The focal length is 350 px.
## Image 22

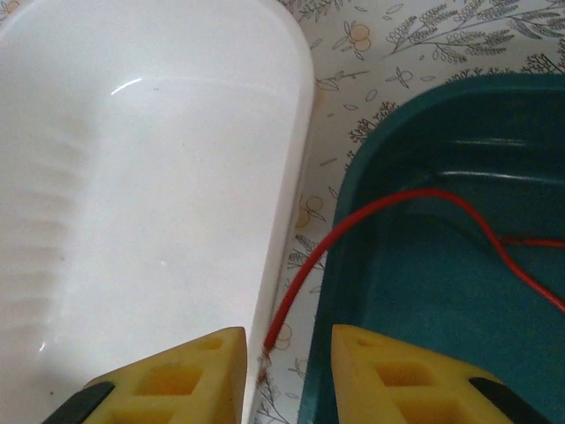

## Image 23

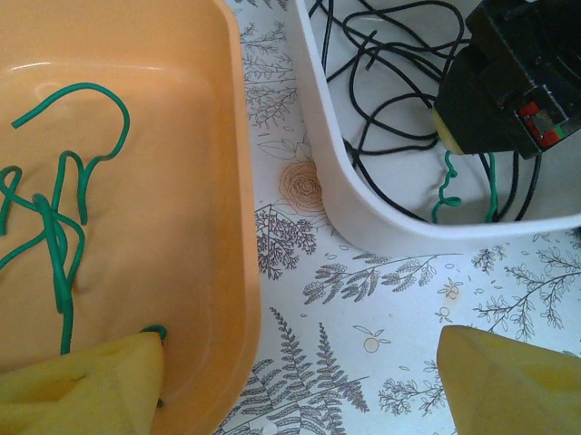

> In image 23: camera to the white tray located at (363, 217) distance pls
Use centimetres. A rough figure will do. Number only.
17
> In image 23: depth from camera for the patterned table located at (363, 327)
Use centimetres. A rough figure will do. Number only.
20
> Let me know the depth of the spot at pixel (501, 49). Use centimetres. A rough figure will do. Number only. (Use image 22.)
17
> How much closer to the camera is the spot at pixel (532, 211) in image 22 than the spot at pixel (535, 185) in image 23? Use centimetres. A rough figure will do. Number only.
8
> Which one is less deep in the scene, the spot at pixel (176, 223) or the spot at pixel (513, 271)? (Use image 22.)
spot at pixel (513, 271)
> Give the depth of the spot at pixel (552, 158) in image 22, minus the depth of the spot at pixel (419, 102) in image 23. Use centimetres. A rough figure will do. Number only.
-14
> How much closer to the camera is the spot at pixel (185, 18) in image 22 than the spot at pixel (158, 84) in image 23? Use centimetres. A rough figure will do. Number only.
7
